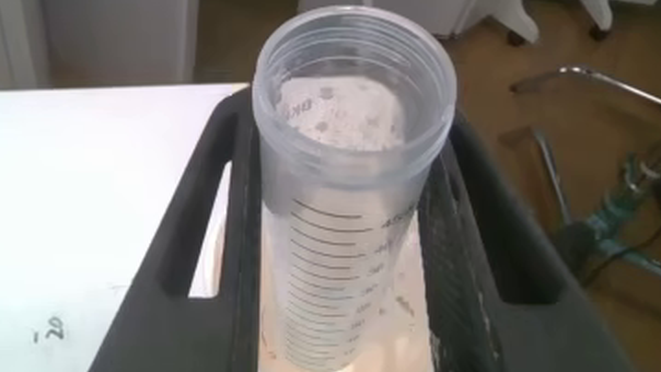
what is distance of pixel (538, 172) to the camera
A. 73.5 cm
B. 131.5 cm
B. 131.5 cm
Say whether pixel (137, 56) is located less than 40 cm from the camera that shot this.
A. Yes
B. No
B. No
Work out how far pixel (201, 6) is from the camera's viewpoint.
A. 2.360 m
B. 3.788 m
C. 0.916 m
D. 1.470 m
D. 1.470 m
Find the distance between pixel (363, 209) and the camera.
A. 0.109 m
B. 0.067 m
A. 0.109 m
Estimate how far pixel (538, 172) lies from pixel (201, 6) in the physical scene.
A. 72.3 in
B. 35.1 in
B. 35.1 in
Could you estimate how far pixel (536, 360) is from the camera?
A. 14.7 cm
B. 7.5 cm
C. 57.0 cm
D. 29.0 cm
B. 7.5 cm
